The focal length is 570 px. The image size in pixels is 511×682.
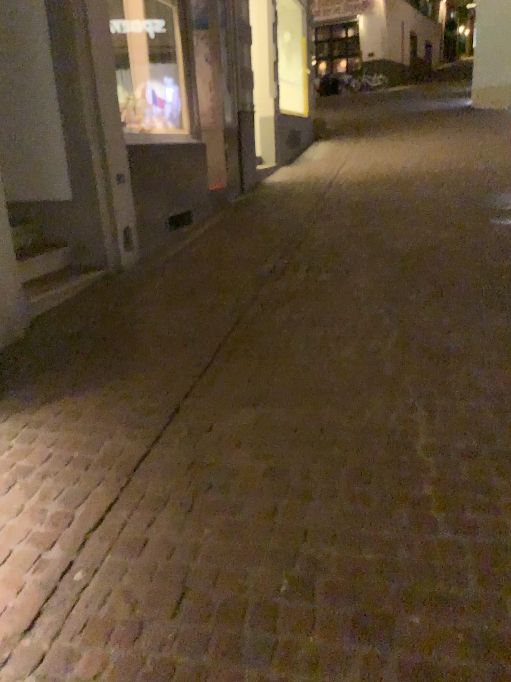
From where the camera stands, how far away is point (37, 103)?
13.8 ft

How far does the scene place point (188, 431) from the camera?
8.16ft

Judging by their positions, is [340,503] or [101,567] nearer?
[101,567]

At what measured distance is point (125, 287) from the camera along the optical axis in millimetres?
4289

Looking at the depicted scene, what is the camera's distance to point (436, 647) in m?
1.45

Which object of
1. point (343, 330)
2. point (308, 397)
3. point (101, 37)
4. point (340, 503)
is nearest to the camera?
point (340, 503)

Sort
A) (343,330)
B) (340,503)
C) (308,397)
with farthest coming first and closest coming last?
(343,330) > (308,397) > (340,503)

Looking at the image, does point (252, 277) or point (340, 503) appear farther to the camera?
point (252, 277)

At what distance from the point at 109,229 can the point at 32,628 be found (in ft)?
10.8

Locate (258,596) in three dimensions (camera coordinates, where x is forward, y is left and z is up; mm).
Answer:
(1644, -11, -758)

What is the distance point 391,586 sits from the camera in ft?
5.36

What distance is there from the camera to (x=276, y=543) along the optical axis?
1827 mm

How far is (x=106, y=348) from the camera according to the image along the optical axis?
329 centimetres

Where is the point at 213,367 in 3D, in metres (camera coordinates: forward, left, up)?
(3.03, 0.22, -0.18)

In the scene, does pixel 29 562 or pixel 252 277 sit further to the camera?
pixel 252 277

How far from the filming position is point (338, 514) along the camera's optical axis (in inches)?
75.6

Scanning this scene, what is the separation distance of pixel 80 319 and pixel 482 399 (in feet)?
8.10

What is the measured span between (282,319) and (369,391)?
104 centimetres

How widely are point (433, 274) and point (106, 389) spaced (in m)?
2.50

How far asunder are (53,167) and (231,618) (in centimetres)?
373

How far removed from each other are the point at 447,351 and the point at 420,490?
1.18 metres

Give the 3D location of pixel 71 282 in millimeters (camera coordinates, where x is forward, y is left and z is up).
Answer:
(4246, 1358, 380)

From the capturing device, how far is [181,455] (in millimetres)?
2330
